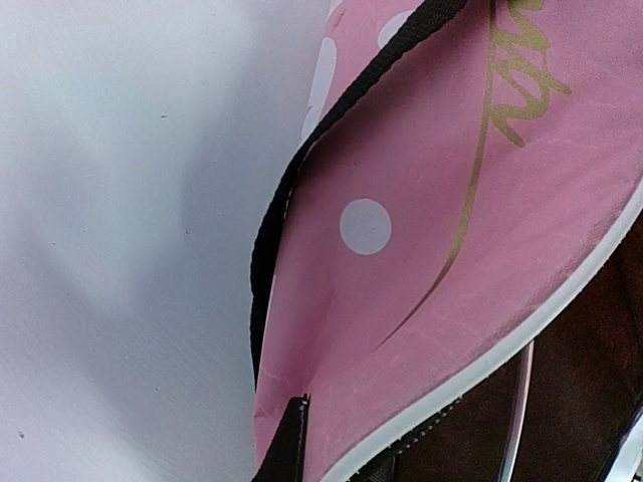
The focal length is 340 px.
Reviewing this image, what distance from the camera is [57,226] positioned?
14.3 centimetres

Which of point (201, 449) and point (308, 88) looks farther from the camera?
point (308, 88)

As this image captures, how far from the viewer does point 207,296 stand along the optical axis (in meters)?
0.167

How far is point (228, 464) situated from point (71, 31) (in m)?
0.274

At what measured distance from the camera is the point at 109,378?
145 mm

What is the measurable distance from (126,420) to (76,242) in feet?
0.317

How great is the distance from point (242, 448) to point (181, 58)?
0.739 ft

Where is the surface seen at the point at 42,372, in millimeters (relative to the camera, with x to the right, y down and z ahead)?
(-142, 72, 132)

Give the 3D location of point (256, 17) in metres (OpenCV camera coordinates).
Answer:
(-0.036, -0.141, 0.189)

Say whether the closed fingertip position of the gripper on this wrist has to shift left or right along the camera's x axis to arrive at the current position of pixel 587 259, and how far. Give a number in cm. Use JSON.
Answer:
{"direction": "right", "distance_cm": 4.8}

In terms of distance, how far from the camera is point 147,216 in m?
0.160

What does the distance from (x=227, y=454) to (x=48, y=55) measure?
256 mm

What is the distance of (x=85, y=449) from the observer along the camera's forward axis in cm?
13.4

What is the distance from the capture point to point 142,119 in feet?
0.531

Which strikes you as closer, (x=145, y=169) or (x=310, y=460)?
(x=310, y=460)

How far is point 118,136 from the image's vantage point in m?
0.157

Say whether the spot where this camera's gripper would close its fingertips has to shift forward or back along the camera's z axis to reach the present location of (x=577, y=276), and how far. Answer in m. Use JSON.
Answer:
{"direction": "back", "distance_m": 0.047}

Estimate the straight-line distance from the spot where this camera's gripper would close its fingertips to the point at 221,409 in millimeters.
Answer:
94

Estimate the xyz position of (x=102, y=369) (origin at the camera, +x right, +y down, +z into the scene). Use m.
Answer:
(-0.107, 0.069, 0.144)

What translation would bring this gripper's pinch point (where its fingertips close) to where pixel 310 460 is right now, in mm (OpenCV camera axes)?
(0, -5, -31)

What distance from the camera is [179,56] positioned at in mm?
170

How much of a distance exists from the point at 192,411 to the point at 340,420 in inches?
5.01

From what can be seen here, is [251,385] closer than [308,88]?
Yes

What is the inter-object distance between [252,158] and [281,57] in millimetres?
70

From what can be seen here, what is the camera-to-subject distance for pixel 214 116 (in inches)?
6.92
